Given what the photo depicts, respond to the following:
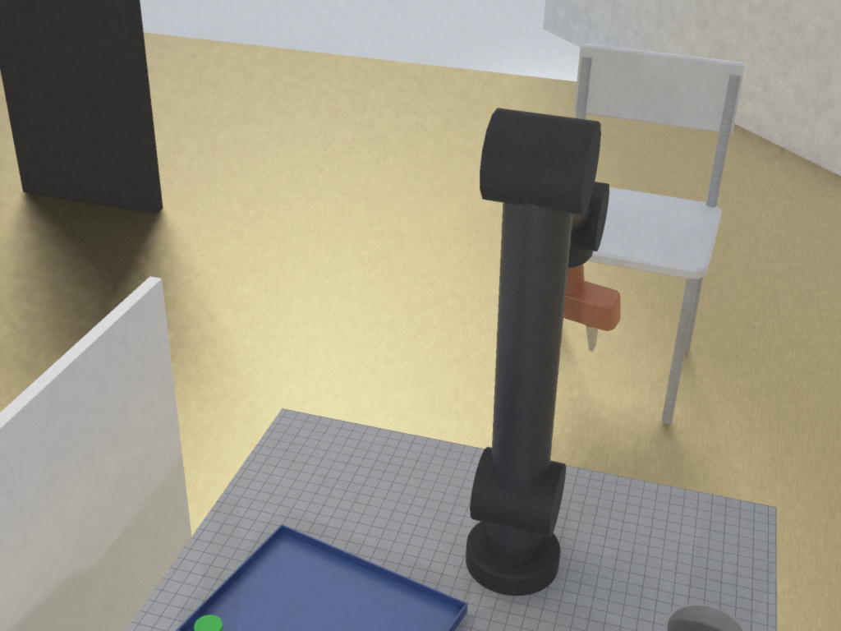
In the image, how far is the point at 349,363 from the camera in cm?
293.0

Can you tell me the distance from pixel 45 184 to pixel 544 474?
306.8cm

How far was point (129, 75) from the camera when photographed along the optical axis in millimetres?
3490

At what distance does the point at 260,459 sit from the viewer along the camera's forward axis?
152.4 cm

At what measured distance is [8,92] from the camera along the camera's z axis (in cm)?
366.4

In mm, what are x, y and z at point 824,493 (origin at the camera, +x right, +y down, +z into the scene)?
(971, 428, 2495)

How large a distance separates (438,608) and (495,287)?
6.942 feet

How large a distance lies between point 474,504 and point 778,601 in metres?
1.21

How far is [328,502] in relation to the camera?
4.747ft

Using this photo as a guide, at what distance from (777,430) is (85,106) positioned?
2.50 m

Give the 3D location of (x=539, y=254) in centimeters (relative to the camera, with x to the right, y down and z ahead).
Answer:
(12.0, -6.1, 104.1)

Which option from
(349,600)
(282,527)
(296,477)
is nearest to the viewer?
(349,600)

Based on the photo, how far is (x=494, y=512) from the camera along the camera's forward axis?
4.130 feet

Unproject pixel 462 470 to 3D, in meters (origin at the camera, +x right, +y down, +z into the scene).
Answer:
(0.062, 0.226, 1.515)

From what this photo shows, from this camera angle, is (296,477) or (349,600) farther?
(296,477)

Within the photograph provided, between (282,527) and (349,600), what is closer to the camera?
(349,600)

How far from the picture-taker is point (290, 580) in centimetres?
131.3

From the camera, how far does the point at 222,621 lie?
4.107 ft

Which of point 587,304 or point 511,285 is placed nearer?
point 511,285

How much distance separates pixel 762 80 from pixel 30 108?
2.99 meters

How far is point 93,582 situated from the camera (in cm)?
154.3

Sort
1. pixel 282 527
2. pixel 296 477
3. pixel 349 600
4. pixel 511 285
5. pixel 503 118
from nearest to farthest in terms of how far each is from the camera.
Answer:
pixel 503 118 < pixel 511 285 < pixel 349 600 < pixel 282 527 < pixel 296 477

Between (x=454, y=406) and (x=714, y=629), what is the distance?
1.61m
